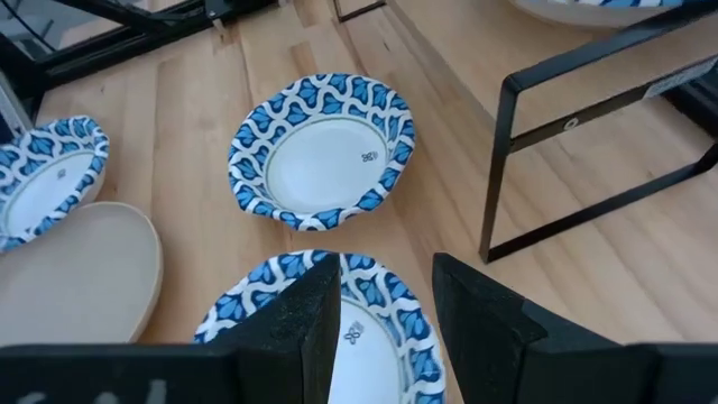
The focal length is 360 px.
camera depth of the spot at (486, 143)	36.0 cm
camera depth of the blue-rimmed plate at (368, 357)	27.6 cm
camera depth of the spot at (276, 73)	48.7 cm
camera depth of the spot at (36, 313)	35.0 cm
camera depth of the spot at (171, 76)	53.6 cm
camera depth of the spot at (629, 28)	15.7 cm
